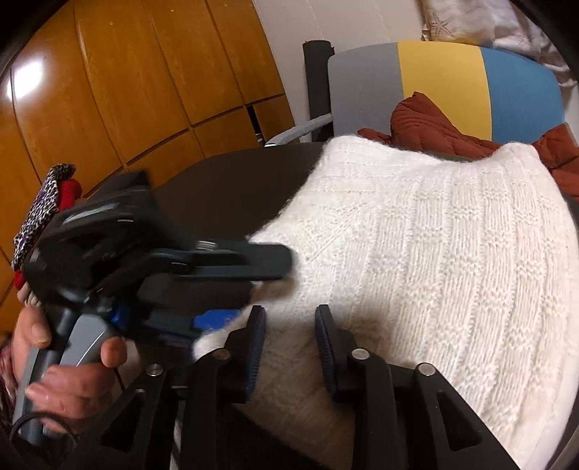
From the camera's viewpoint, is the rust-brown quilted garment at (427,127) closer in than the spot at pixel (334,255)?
no
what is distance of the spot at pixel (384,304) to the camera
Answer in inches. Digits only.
4.2
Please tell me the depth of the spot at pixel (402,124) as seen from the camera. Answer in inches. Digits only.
20.0
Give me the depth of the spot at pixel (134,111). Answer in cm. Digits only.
64.8
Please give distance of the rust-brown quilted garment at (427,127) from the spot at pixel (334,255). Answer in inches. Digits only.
23.7
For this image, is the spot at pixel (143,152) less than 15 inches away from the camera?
no
